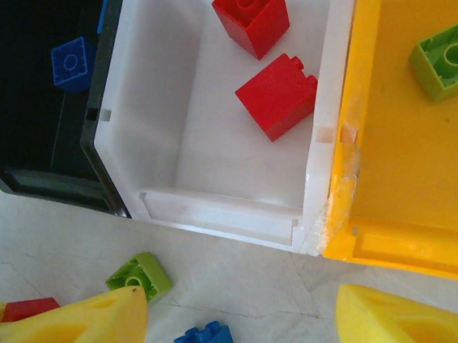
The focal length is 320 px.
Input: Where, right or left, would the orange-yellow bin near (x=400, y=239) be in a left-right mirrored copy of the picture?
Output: left
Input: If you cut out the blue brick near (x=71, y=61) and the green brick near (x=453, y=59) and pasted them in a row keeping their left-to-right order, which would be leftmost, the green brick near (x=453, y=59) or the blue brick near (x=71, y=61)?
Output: the blue brick
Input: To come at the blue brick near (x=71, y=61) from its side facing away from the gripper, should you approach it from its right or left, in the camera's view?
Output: left
